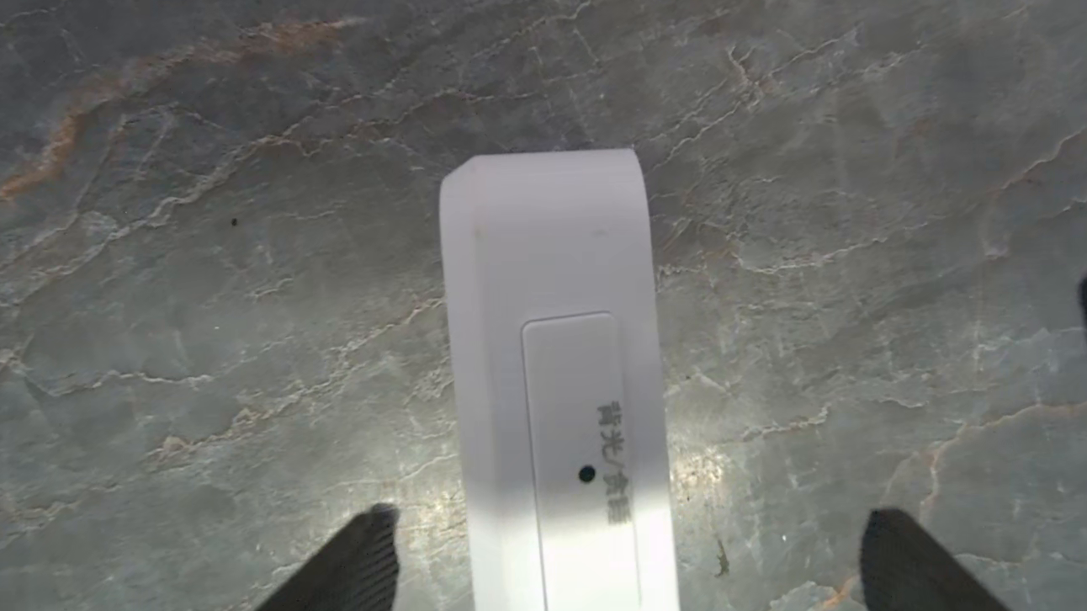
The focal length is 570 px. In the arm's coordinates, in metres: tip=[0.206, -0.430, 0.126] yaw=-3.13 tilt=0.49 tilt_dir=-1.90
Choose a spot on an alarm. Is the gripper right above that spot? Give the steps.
Alarm: at (562, 390)
Spot straight below the gripper: (592, 471)
Offset right in the image ≈ -0.006 m
Offset up in the image ≈ 0.017 m
Image right, in the arm's axes = (cos(yaw), sin(yaw)) = (cos(-3.13), sin(-3.13)) = (-1.000, -0.012)
Image up, in the arm's axes = (-sin(yaw), cos(yaw)) = (0.012, -1.000)
Move = offset right · image right + offset up · image up = -0.006 · (-1.000, -0.012) + 0.017 · (0.012, -1.000) = (0.006, -0.017) m
Target = tip + move = (0.206, -0.430) + (0.006, -0.017) = (0.212, -0.447) m
Length of the move = √(0.006² + (-0.017)²) = 0.018 m
Lined up (within 0.02 m)? 0.018 < 0.02, so yes
